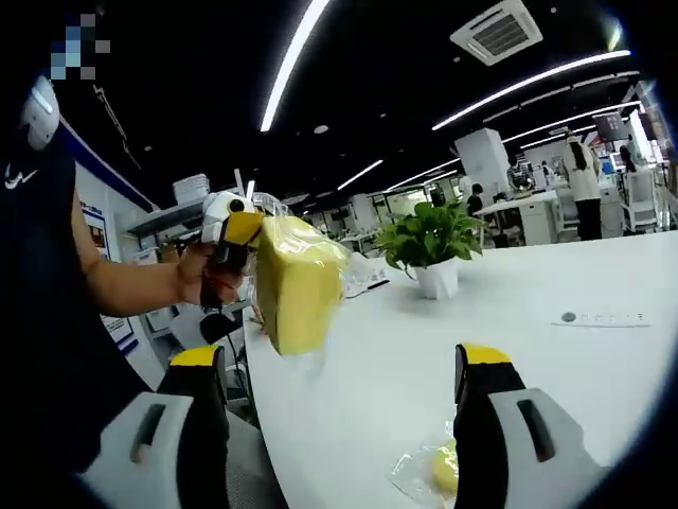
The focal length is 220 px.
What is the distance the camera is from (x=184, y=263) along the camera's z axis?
253mm

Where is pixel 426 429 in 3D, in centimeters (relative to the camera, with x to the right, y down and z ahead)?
(12.7, 26.8, 23.3)

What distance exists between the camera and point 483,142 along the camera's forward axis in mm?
4239

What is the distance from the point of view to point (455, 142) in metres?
4.88

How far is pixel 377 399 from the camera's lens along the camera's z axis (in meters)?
0.34

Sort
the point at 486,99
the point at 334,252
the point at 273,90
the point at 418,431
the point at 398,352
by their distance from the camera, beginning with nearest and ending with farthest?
the point at 334,252, the point at 418,431, the point at 398,352, the point at 273,90, the point at 486,99

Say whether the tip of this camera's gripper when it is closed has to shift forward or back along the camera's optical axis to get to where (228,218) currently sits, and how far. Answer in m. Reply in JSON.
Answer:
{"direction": "forward", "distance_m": 0.062}

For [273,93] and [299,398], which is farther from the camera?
[273,93]

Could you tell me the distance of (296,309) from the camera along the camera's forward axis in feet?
0.41

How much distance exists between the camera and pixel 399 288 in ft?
3.01

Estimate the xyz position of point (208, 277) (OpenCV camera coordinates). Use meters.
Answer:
(-0.176, 0.036, 0.258)

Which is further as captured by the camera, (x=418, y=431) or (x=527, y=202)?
(x=527, y=202)

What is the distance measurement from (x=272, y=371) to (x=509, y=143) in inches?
290.81

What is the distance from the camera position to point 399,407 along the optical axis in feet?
1.00

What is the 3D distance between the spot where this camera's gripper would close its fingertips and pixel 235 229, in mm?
141

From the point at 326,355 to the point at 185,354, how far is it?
54.4 cm

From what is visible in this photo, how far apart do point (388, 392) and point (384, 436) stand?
0.11 m

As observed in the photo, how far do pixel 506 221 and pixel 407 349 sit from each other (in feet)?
11.43

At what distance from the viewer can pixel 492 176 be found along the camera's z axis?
4.36 m

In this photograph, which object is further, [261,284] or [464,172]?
[464,172]

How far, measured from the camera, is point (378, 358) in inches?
18.86

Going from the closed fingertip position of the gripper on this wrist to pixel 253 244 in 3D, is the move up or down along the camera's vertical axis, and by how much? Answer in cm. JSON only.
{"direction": "up", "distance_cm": 6.1}

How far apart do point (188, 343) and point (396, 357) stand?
1.13m

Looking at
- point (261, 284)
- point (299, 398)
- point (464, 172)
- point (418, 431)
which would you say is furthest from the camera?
point (464, 172)

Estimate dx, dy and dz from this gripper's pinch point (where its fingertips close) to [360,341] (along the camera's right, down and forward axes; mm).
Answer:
(45, 204, 465)

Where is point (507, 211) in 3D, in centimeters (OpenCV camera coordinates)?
(262.8, -60.9, 275.3)

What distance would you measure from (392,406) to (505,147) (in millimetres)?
7266
